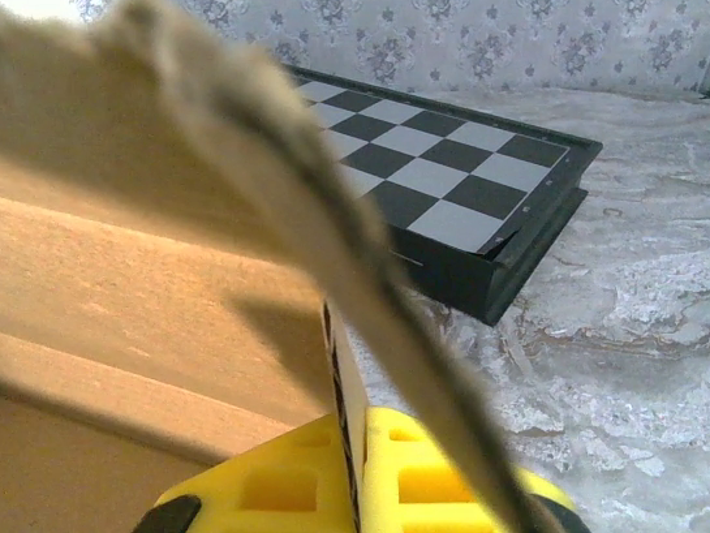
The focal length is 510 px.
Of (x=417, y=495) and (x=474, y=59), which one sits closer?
(x=417, y=495)

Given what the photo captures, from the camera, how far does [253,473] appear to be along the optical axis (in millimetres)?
71

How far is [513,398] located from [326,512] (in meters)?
0.198

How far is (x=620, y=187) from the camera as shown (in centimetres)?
40.0

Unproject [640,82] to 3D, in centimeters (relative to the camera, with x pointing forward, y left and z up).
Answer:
(62.4, -35.6, 23.0)

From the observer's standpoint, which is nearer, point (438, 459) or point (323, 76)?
point (438, 459)

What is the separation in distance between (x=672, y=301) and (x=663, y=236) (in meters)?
0.071

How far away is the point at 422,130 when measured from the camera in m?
0.382

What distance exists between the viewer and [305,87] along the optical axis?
1.498ft

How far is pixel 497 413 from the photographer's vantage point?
0.766 ft

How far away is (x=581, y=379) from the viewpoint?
0.249 m

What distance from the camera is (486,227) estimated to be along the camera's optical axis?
28.0 cm

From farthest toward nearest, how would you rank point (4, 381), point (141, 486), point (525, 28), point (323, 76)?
point (525, 28)
point (323, 76)
point (4, 381)
point (141, 486)

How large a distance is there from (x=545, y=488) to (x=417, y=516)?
0.018 metres

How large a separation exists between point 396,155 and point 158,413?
0.760 feet

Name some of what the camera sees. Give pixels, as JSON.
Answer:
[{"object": "box", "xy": [78, 288]}]

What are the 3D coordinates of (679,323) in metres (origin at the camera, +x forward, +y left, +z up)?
(0.280, -0.179, -0.032)

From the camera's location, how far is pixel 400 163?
340 mm
